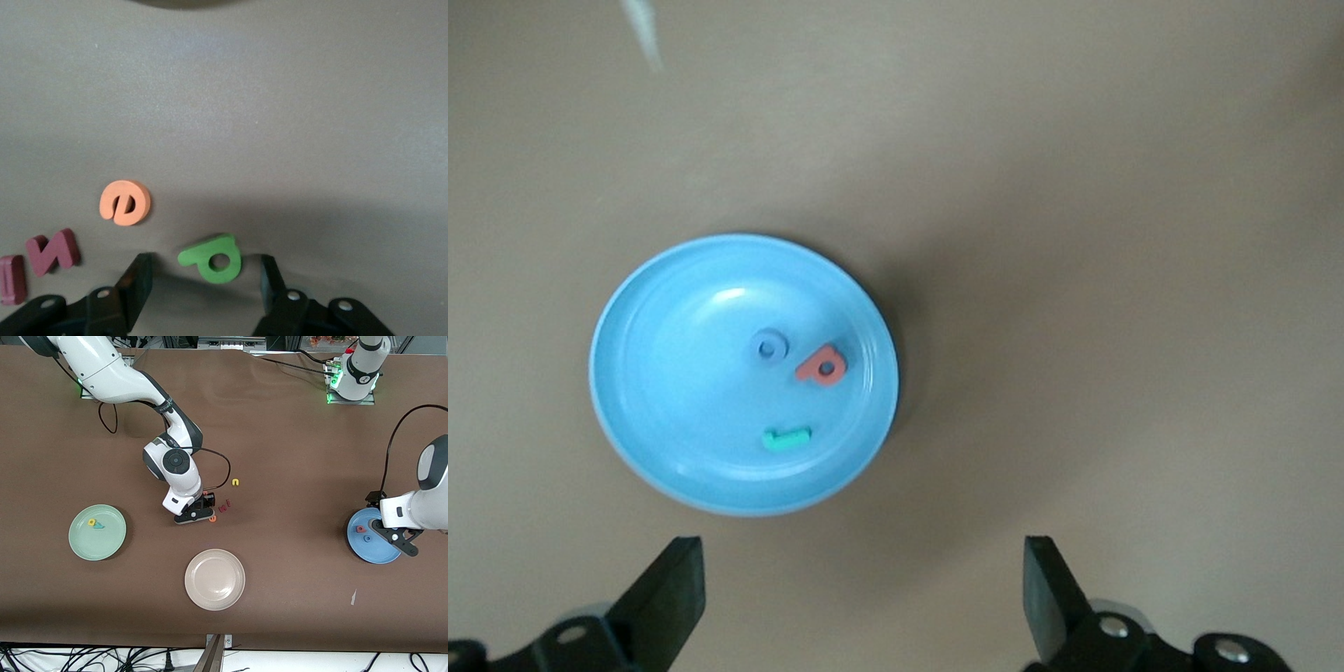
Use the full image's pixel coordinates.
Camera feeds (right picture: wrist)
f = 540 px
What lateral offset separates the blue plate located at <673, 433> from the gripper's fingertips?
Close to 14.9 centimeters left.

